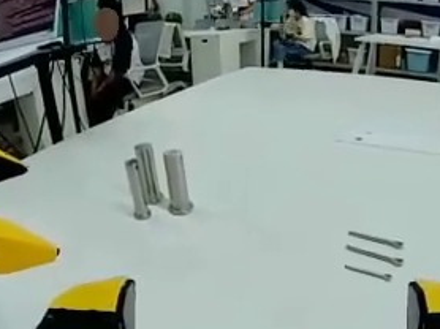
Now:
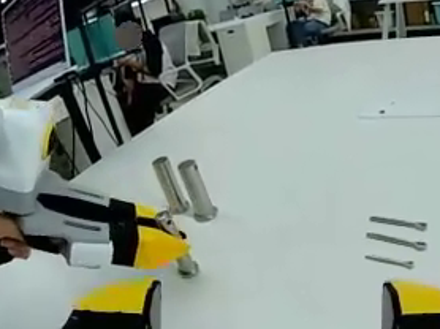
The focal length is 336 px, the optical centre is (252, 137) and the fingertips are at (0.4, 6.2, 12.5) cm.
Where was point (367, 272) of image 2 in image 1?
[346, 281]
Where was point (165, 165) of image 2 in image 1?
[147, 152]
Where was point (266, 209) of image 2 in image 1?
[244, 211]
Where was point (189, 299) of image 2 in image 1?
[162, 293]
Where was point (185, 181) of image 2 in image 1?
[167, 171]
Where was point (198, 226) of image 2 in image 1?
[172, 220]
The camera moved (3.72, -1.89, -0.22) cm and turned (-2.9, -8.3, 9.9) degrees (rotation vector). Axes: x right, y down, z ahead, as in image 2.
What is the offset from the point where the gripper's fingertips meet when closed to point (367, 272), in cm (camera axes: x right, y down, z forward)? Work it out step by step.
Match in image 1: (346, 281)
Lens distortion: significant, but it mostly cancels in the depth
Corrected for the turn = (346, 281) rotated by (2.9, 8.3, -9.9) degrees = (422, 246)
Parallax in x = 422 − 367 = 55 px
Pixels from centre = 422 − 252 = 170 px
Depth = (focal length × move right − pixels from centre × move ahead) ÷ parallax = (336 × 3.72 − 170 × (-0.22)) ÷ 55 = (1249.92 − (-37.4)) ÷ 55 = 1287.32 ÷ 55 = 23.4 cm
Right of the camera ≈ 8.9 cm
Down from the camera ≈ 10.5 cm
From the fingertips = (right, down, depth) − fingertips = (8.9, 10.5, 23.4) − (0.4, 6.2, 12.5) = (8.5, 4.3, 10.9) cm
Between the fingers? no
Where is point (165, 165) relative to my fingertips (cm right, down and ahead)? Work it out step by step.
Match in image 1: (147, 152)
Lens distortion: small
Corrected for the turn = (147, 152) rotated by (2.9, 8.3, -9.9) degrees = (201, 148)
Parallax in x = 201 − 165 = 36 px
Pixels from centre = 201 − 252 = -51 px
Depth = (focal length × move right − pixels from centre × move ahead) ÷ parallax = (336 × 3.72 − (-51) × (-0.22)) ÷ 36 = (1249.92 − 11.22) ÷ 36 = 1238.7 ÷ 36 = 34.4 cm
Right of the camera ≈ -9.2 cm
Down from the camera ≈ 3.0 cm
From the fingertips = (right, down, depth) − fingertips = (-9.2, 3.0, 34.4) − (0.4, 6.2, 12.5) = (-9.6, -3.2, 21.9) cm
Between the fingers? no
